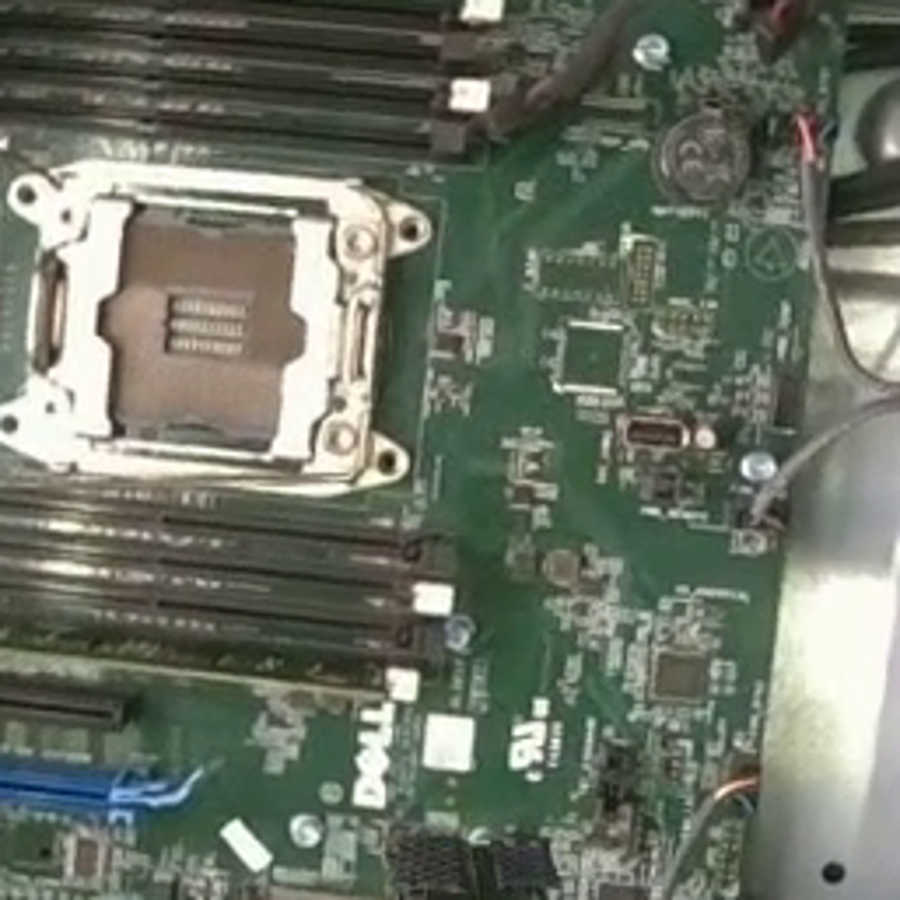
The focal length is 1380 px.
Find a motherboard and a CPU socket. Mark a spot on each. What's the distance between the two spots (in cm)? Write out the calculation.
Motherboard: pixel (204, 457), depth ≈ 33.4 cm
CPU socket: pixel (204, 306), depth ≈ 33.3 cm
Difference in the image plane ≈ 3.6 cm
Depth difference = 33.4 − 33.3 = 0.1 cm
Total distance = √(difference in the image plane² + depth difference²) = √(3.6² + 0.1²) = 3.6 cm
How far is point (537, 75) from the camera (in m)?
0.327
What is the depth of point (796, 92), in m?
0.323
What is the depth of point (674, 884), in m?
0.332
